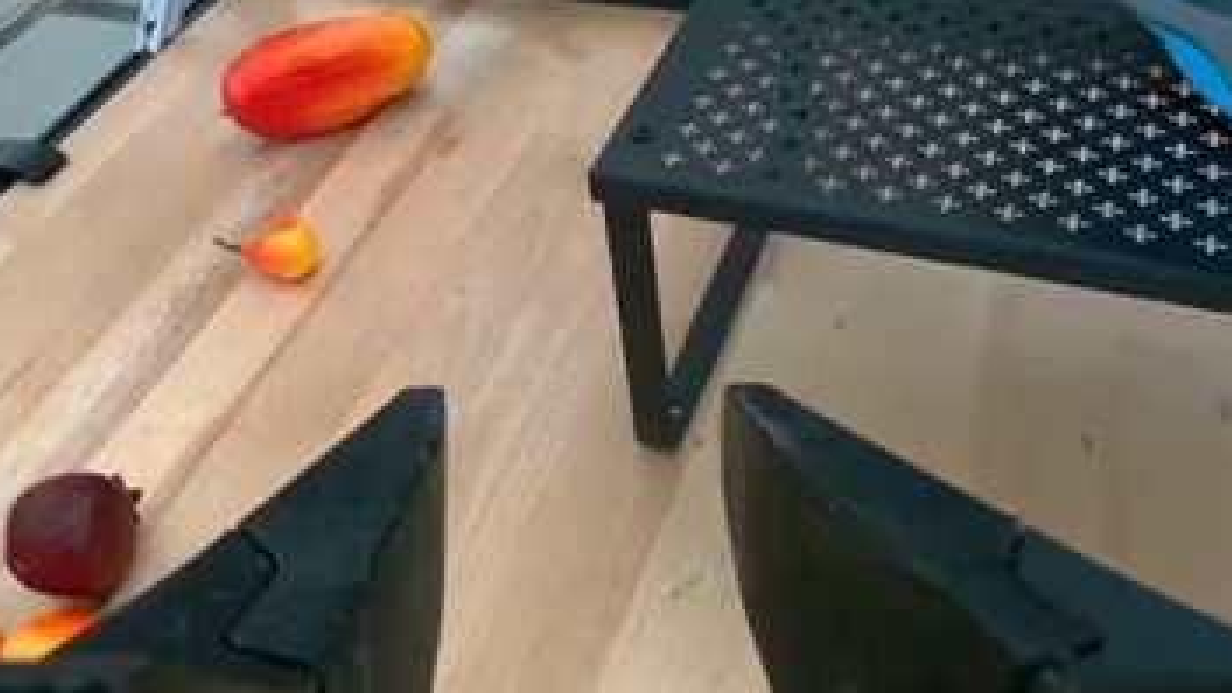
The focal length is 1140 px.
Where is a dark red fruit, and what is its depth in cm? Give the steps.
Location: (71, 523)
Opposite edges: (9, 529), (134, 540)
Span in pixels = sqrt((134 - 9)**2 + (540 - 529)**2) = 125 px
Real span ~ 4.7 cm
Distance = focal length * real span / span in pixels = 1140 * 4.7 / 125 = 42.9 cm
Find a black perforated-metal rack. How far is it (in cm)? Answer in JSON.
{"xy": [911, 103], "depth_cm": 37.9}
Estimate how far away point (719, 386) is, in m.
0.486
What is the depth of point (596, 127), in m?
0.650
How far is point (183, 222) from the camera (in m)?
0.636
